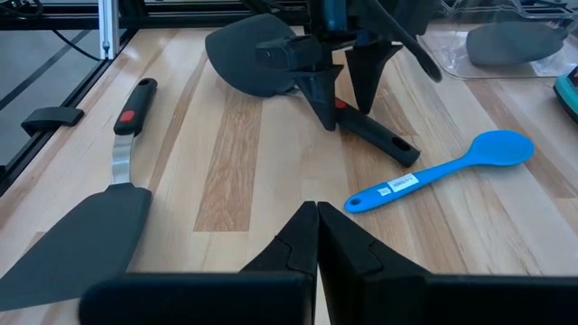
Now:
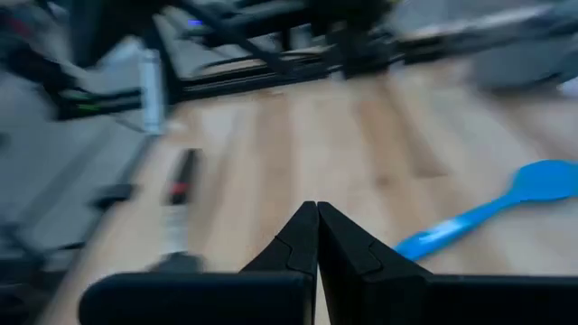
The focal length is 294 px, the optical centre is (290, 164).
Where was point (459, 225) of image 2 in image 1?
[416, 181]
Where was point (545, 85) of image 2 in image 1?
[516, 60]
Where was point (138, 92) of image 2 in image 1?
[95, 10]
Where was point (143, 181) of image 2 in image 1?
[90, 108]
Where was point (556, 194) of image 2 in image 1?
[508, 161]
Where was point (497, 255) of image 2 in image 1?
[446, 212]
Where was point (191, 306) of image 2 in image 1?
on the gripper
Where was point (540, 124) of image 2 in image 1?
[505, 97]
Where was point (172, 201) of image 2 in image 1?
[120, 130]
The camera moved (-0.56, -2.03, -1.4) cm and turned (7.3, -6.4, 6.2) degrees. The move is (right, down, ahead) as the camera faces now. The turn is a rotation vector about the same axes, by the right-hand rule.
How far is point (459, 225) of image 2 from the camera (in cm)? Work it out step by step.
In image 1: (416, 181)
Lens distortion: small
Corrected for the turn = (416, 181) rotated by (-7.3, 6.4, -6.2) degrees = (462, 204)
Shift in y = 204 - 225 = -21 px
Pixels from centre = 204 - 164 = 40 px
Depth = (focal length · move down - pixels from centre · move ahead) / shift = (294 · (-2.03) - 40 · (-1.4)) / (-21) = (-596.82 - (-56)) / (-21) = -540.82 / (-21) = 25.8 cm
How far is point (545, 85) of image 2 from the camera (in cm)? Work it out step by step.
In image 1: (516, 60)
Lens distortion: small
Corrected for the turn = (516, 60) rotated by (-7.3, 6.4, -6.2) degrees = (550, 66)
Shift in y = 66 - 85 = -19 px
Pixels from centre = 66 - 164 = -98 px
Depth = (focal length · move down - pixels from centre · move ahead) / shift = (294 · (-2.03) - (-98) · (-1.4)) / (-19) = (-596.82 - 137.2) / (-19) = -734.02 / (-19) = 38.6 cm
